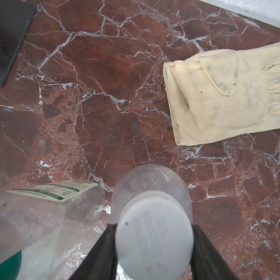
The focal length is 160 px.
Would moving the gripper 40 cm in its pointing direction leave it still before the pale glove at (240,91)?
1) No 2) Yes
1
Up or down, and how much, to bring the fingers in line with the pale glove at (240,91) in the wrist camera picture?
1) 4 cm down 2) 4 cm up
2
Test item: indicate whether the pale glove at (240,91) is located left or right of the gripper.
1) right 2) left
1
